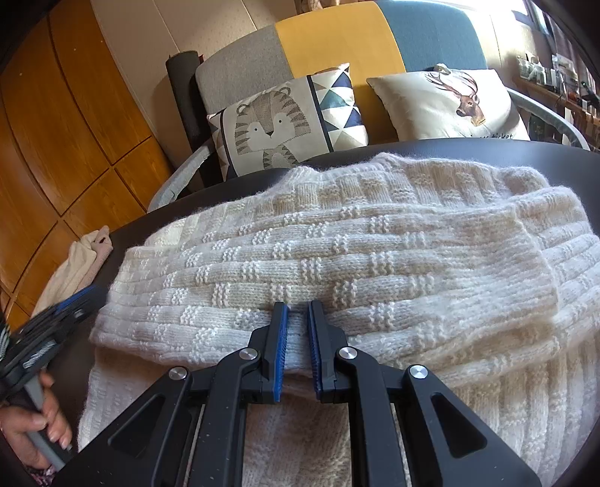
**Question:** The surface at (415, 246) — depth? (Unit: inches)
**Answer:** 4

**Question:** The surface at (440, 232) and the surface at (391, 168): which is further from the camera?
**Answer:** surface at (391, 168)

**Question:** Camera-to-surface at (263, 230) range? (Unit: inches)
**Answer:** 7

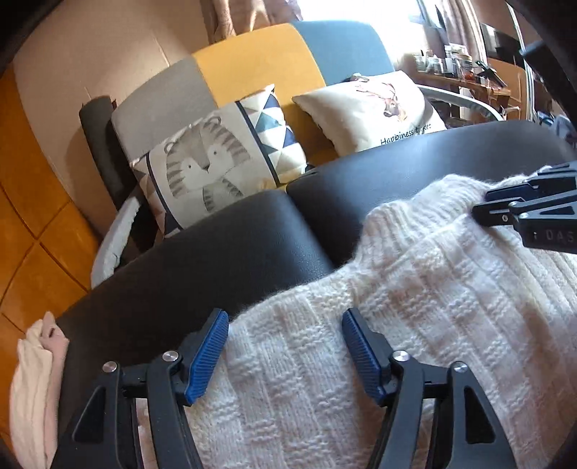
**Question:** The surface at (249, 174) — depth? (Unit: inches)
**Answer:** 23

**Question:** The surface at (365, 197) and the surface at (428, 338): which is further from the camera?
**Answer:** surface at (365, 197)

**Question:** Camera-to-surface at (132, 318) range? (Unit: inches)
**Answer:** 8

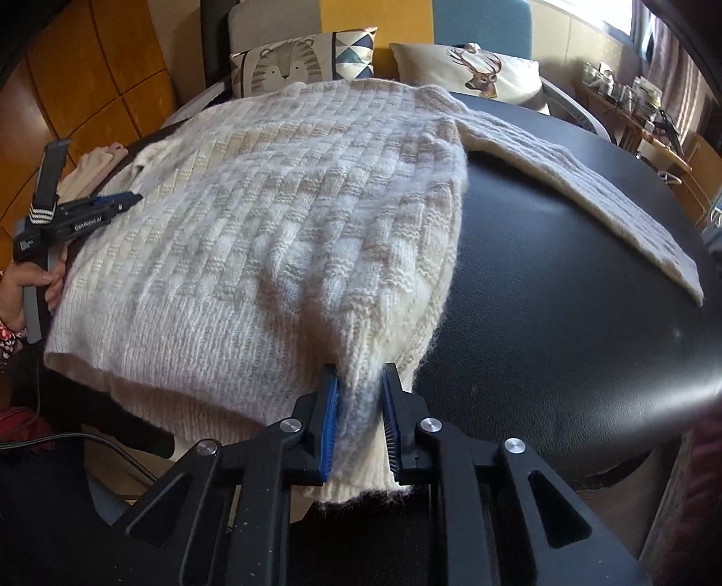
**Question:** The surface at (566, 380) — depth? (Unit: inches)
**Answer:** 5

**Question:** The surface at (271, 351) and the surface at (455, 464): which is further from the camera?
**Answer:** surface at (271, 351)

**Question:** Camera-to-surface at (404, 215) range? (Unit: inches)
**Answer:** 7

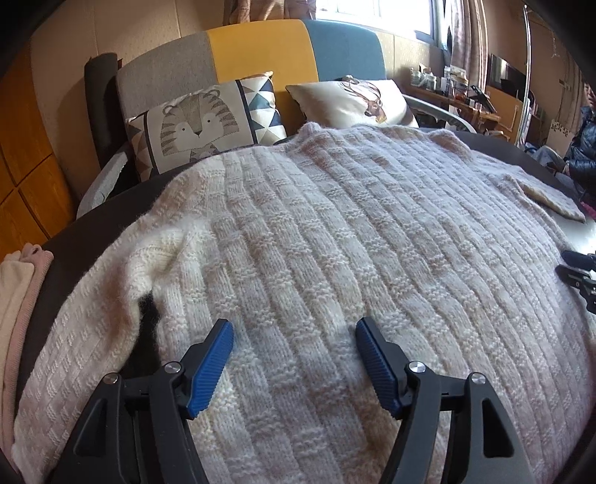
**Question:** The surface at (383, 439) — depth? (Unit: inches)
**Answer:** 3

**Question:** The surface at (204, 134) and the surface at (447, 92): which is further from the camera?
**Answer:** surface at (447, 92)

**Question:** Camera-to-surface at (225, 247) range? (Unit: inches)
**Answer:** 6

